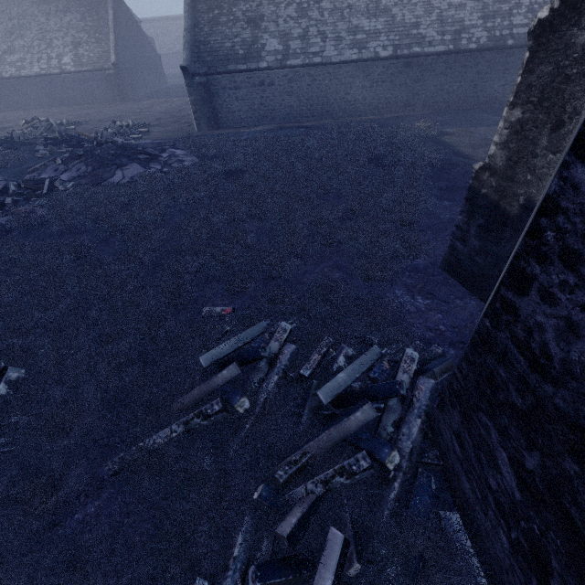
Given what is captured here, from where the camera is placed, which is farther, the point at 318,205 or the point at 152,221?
the point at 152,221

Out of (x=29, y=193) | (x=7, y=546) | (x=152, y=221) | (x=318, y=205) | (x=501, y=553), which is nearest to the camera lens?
(x=501, y=553)

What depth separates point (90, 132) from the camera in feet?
66.2

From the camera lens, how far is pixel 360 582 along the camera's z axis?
2.85 metres

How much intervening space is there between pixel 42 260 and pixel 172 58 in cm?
7942

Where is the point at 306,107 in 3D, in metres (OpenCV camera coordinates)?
(0.86, -11.29, 17.84)

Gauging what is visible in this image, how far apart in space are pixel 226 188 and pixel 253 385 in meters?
8.36

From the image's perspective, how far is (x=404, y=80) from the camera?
1706cm

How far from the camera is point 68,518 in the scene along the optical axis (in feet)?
11.5

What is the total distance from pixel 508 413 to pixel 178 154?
52.1 feet

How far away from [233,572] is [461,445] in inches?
101

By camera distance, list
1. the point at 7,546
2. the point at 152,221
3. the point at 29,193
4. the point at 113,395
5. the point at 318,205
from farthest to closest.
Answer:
1. the point at 29,193
2. the point at 152,221
3. the point at 318,205
4. the point at 113,395
5. the point at 7,546

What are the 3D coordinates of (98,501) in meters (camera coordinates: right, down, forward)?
(-2.40, 2.59, 3.62)

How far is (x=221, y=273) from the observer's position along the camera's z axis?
21.8 ft

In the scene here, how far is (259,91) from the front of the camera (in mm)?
17266

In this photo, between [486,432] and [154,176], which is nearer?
[486,432]

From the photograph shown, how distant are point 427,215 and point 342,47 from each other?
13978 millimetres

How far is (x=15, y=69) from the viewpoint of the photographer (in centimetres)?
2931

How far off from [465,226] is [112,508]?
23.1 ft

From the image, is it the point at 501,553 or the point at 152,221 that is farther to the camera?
the point at 152,221

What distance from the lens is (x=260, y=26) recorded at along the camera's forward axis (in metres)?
16.6

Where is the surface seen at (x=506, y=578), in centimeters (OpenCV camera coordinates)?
(184, 245, 251)

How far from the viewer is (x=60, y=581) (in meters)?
2.83
